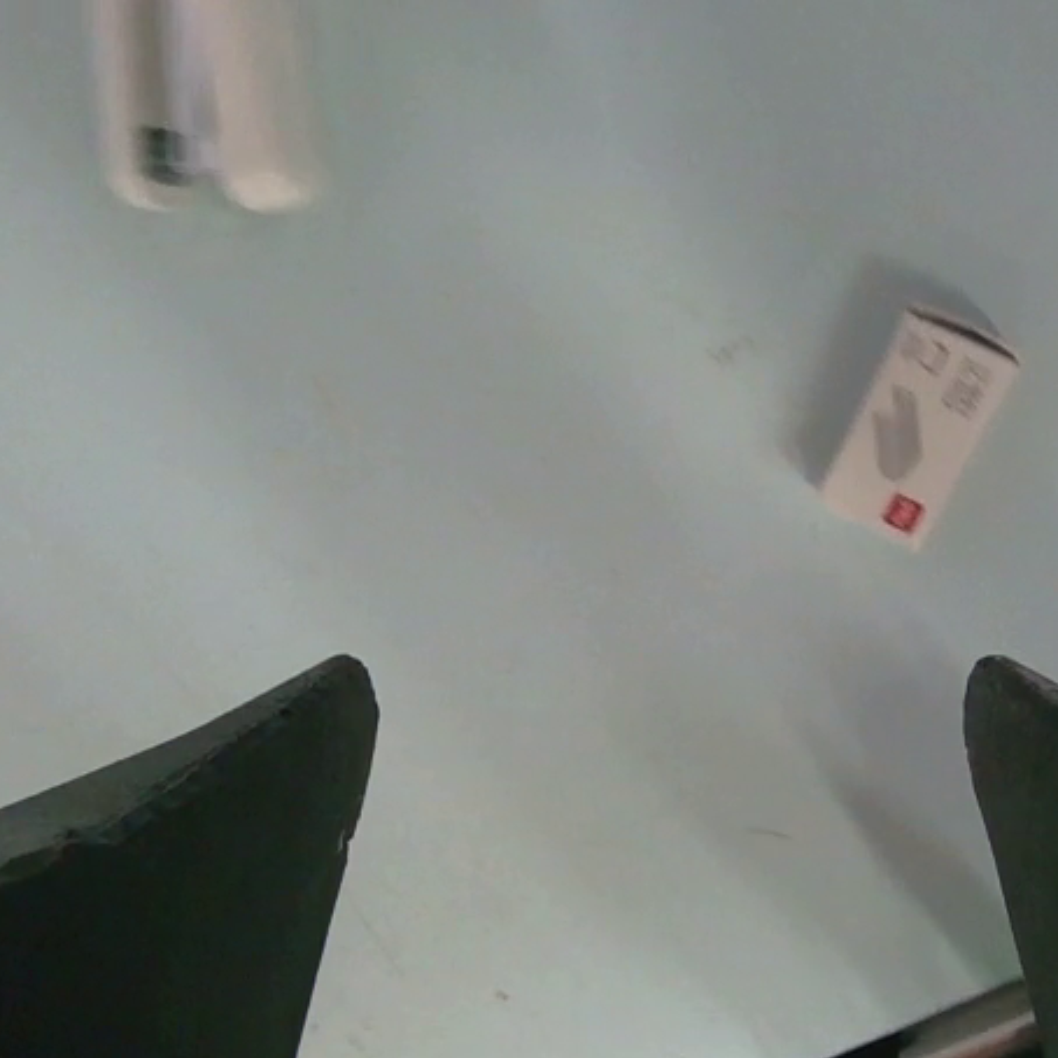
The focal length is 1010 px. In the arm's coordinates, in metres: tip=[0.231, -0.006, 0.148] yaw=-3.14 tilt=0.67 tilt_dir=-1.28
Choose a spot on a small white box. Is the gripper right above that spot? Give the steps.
Small white box: at (947, 374)
Spot straight below the gripper: (783, 502)
Offset right in the picture ≈ 0.042 m
Offset up in the picture ≈ 0.037 m
Picture right, in the arm's axes = (cos(yaw), sin(yaw)) = (cos(-3.14), sin(-3.14)) = (-1.000, -0.002)
Picture up, in the arm's axes = (-sin(yaw), cos(yaw)) = (0.002, -1.000)
Move = offset right × picture right + offset up × picture up = 0.042 × (-1.000, -0.002) + 0.037 × (0.002, -1.000) = (-0.042, -0.037) m
Target = tip + move = (0.231, -0.006) + (-0.042, -0.037) = (0.189, -0.043) m
Length of the move = √((-0.042)² + (-0.037)²) = 0.056 m
Lined up (within 0.02 m)? 0.056 ≥ 0.02, so no
